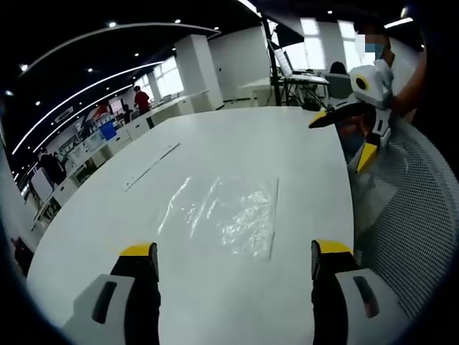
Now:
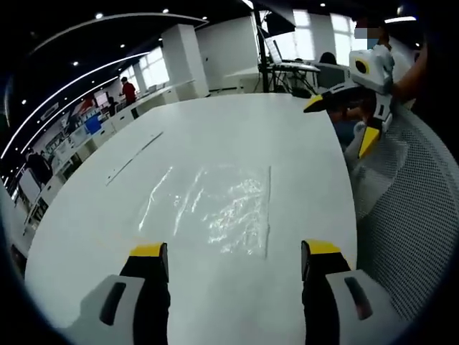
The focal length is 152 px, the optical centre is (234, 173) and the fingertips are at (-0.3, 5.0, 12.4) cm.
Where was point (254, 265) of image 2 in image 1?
[260, 267]
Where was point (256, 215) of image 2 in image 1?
[263, 223]
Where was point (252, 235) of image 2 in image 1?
[259, 240]
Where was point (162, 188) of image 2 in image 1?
[180, 197]
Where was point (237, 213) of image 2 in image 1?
[246, 220]
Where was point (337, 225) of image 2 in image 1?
[336, 233]
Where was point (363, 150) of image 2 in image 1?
[362, 165]
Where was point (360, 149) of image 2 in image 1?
[358, 164]
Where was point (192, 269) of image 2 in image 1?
[205, 268]
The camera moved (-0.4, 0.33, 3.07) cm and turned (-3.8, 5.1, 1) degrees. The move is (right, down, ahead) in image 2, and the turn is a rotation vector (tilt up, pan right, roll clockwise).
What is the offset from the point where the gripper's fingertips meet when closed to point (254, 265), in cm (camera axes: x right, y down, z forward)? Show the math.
Match in image 1: (260, 267)
Lens distortion: too large to triangulate
Estimated depth ≈ 15.4 cm
Right of the camera ≈ 2.3 cm
Down from the camera ≈ 10.8 cm
Offset = (right, down, depth) − fingertips = (2.3, 10.8, 15.4) − (-0.3, 5.0, 12.4) = (2.6, 5.8, 3.0) cm
Between the fingers? no
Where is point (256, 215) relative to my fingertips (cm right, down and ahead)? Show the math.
Match in image 1: (263, 223)
Lens distortion: small
Without the rotation = (263, 223) rotated by (3.8, -5.1, -1) degrees = (250, 211)
Disparity in x = 250 − 256 = -6 px, too small to triangulate
Estimated depth ≈ 20.6 cm
Right of the camera ≈ 3.1 cm
Down from the camera ≈ 5.9 cm
Offset = (right, down, depth) − fingertips = (3.1, 5.9, 20.6) − (-0.3, 5.0, 12.4) = (3.4, 0.9, 8.2) cm
Between the fingers? no
